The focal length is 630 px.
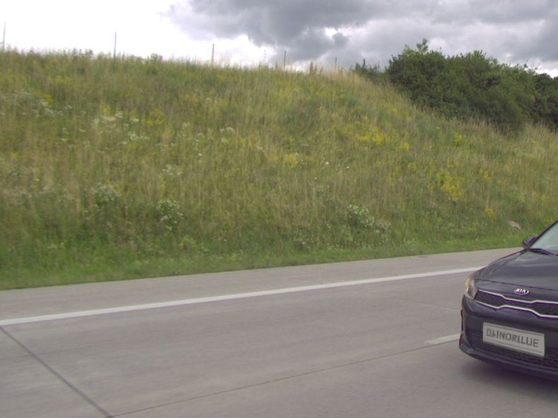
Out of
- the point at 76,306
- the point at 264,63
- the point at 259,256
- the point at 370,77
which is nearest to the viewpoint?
the point at 76,306

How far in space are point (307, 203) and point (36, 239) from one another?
8.15m

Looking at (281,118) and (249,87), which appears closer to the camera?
(281,118)

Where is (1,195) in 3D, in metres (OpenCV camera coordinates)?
(-6.27, -0.31, 15.30)

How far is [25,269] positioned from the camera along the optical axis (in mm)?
11462

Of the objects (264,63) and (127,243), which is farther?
(264,63)

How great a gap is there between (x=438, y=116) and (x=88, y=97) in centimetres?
2001

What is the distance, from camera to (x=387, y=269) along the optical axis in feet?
40.0

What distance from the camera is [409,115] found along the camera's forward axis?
3327 centimetres

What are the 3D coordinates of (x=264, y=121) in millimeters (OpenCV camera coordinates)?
(-566, -3513, 26260)

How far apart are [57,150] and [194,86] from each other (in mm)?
8474

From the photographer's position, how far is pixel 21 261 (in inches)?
540

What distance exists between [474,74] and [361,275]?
33.5 metres

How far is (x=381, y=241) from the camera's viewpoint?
1576 cm

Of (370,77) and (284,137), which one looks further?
(370,77)

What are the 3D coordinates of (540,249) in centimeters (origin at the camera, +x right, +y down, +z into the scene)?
(250, 38, 575)

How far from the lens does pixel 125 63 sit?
27.6 m

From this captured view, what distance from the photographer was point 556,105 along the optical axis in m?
43.3

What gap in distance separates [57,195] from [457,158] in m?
19.2

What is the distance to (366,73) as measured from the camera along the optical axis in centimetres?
3944

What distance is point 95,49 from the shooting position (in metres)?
27.3

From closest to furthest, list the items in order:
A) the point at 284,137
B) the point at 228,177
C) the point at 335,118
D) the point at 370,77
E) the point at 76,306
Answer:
the point at 76,306, the point at 228,177, the point at 284,137, the point at 335,118, the point at 370,77

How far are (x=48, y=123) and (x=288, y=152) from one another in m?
8.36
